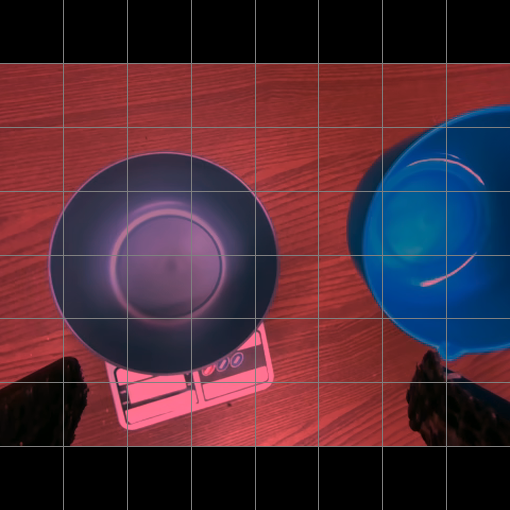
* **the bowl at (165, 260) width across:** 16.6 cm
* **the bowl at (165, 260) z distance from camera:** 31.7 cm
